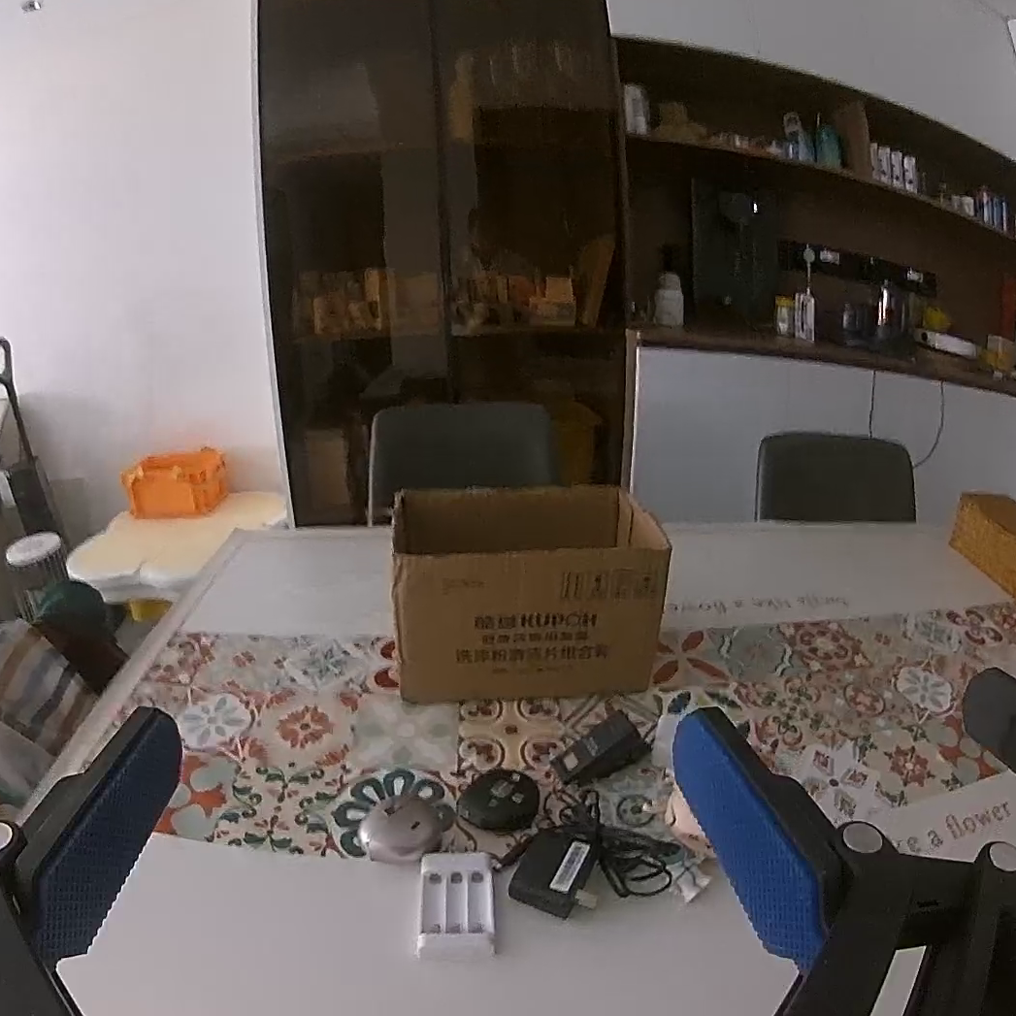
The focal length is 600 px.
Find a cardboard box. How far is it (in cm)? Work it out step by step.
Location: (528, 589)
Edge pixels: (393, 597), (664, 589)
Apparent size = √((664 − 393)² + (597 − 589)²) = 271 px
True size ≈ 22.6 cm
Distance = focal length × true size ÷ apparent size = 600 × 22.6 ÷ 271 = 50.0 cm
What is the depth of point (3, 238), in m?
1.55
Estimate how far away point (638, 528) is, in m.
0.55
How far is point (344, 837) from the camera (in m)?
0.39
